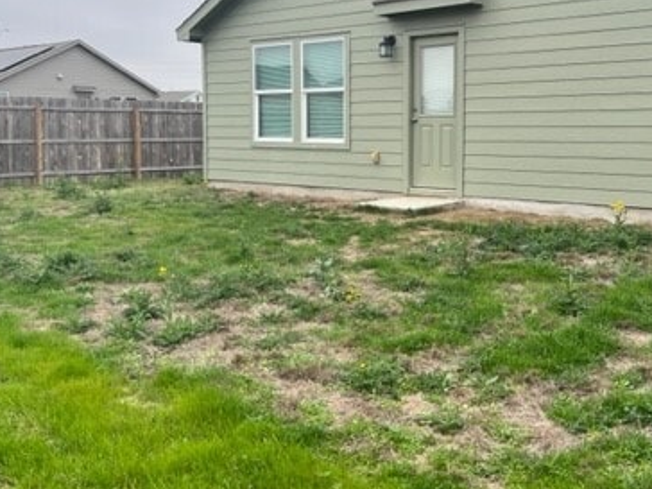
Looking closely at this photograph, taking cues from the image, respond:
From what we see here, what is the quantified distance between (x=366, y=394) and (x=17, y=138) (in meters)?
14.2

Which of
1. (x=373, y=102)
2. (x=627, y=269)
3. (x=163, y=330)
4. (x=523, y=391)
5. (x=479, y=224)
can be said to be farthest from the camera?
(x=373, y=102)

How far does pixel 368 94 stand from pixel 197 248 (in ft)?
13.9

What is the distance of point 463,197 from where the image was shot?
10.1m

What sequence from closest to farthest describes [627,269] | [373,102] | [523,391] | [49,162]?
[523,391]
[627,269]
[373,102]
[49,162]

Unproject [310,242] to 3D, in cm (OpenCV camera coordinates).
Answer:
(-15, -2, 782)

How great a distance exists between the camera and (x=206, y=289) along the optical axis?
590 cm

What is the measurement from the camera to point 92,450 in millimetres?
3248

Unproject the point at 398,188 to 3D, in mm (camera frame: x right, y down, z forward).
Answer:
(977, -750, 10720)

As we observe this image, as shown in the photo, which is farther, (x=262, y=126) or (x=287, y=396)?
(x=262, y=126)

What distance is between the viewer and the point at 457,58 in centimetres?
988

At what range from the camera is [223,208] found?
35.1 ft

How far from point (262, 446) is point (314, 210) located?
23.6 feet

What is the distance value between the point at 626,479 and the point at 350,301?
2.78m

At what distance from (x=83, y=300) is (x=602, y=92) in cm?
592

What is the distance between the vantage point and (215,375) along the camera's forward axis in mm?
4109

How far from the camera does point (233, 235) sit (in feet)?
27.2

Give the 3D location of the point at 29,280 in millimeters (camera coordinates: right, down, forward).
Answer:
(-2330, 275, 6414)

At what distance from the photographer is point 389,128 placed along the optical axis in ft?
35.1

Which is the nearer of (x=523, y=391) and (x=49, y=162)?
(x=523, y=391)

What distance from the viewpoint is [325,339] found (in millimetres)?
4698

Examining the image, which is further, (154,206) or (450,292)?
(154,206)

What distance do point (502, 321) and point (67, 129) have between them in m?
13.8
